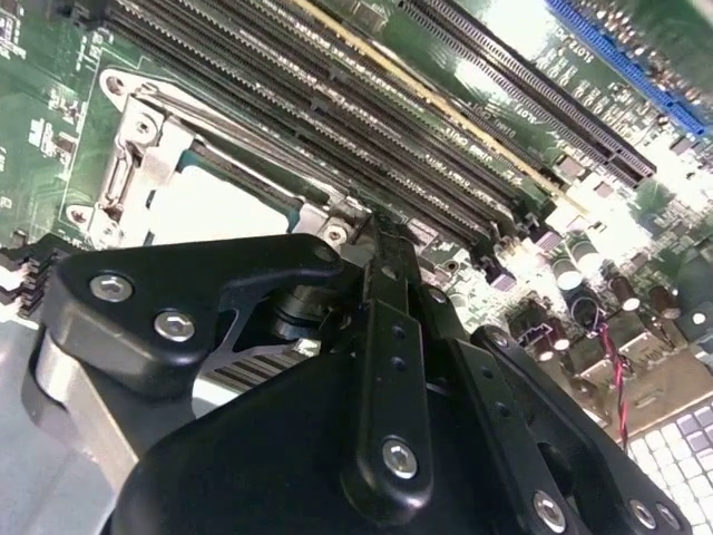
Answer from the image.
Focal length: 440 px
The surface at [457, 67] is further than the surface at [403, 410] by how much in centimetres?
The surface at [457, 67] sits 5.1 cm further back.
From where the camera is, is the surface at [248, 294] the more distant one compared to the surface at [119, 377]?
Yes
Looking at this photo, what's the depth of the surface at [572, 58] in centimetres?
About 12.0 cm.
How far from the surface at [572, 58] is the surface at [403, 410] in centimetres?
approx 10.7 cm
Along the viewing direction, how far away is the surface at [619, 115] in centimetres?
It's roughly 12.8 cm from the lens.
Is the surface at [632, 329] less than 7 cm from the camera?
No
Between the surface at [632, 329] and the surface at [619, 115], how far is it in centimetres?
Approximately 8.0 cm.
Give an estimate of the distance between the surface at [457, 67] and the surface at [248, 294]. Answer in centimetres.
Roughly 8.5 cm.
